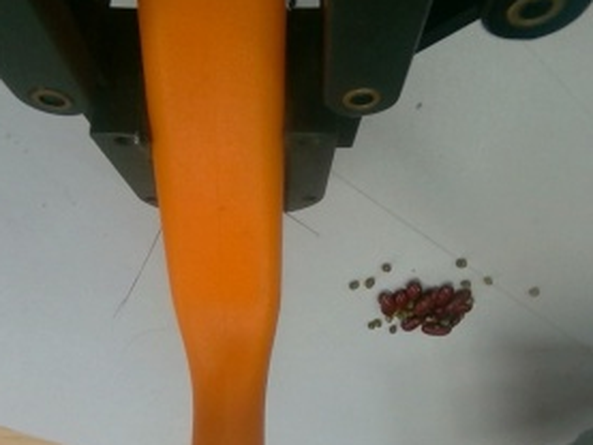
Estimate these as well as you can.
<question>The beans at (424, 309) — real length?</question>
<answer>5.1 cm.</answer>
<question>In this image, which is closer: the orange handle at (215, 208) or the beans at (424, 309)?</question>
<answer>The orange handle.</answer>
